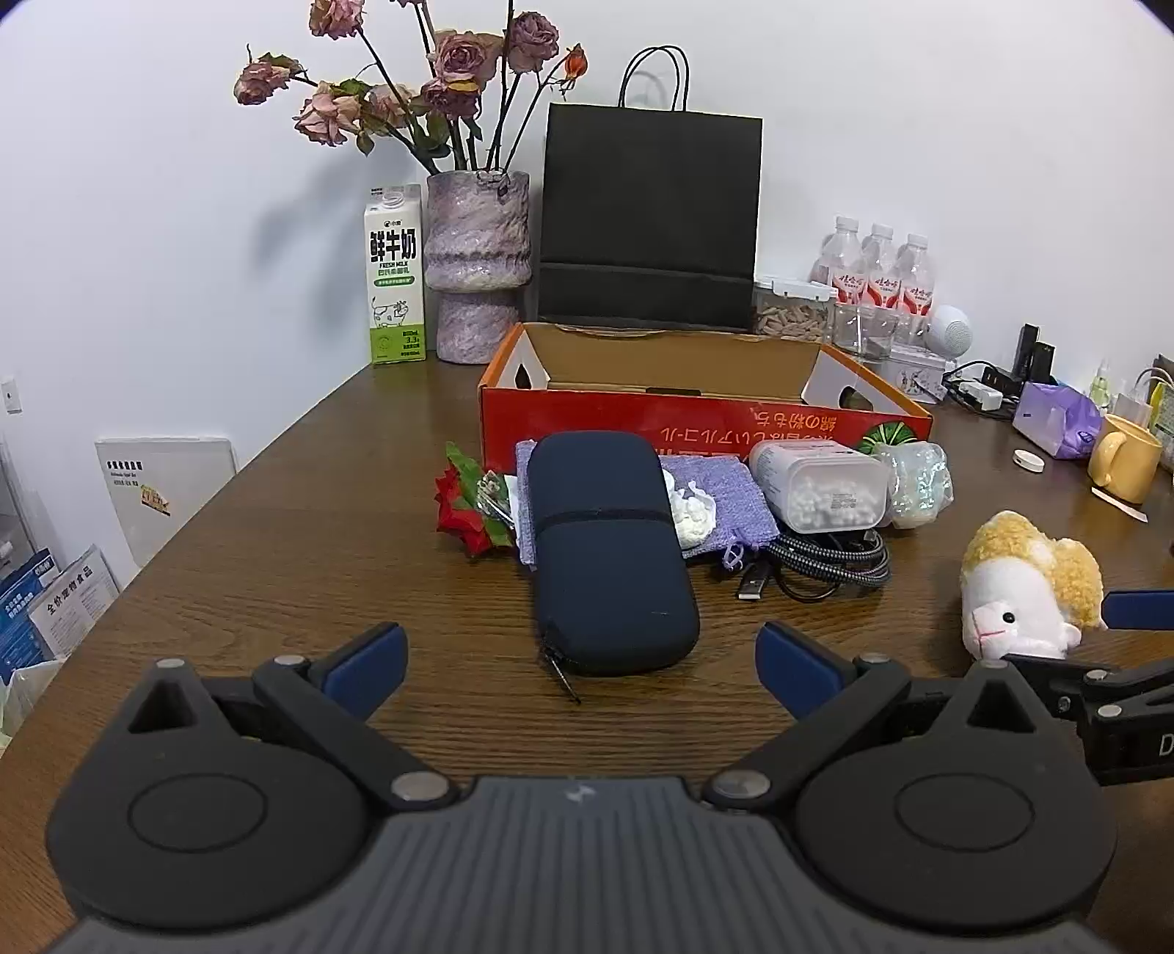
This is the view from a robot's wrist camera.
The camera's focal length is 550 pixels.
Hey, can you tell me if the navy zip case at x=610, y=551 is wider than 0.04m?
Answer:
Yes
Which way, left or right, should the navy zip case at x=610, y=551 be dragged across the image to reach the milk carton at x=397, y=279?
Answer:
Left
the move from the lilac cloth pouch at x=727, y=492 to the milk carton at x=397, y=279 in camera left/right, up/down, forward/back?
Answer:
0.322m to the left, 0.270m up, 0.316m forward
